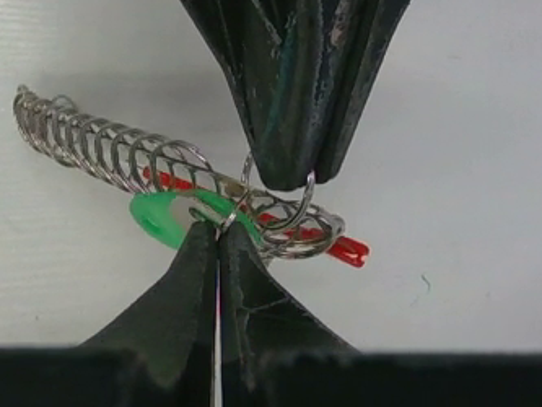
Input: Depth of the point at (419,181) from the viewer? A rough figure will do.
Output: 343 mm
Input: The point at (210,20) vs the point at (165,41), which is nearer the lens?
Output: The point at (210,20)
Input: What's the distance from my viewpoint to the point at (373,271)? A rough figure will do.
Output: 336 mm
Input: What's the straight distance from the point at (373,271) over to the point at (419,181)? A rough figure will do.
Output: 54 mm
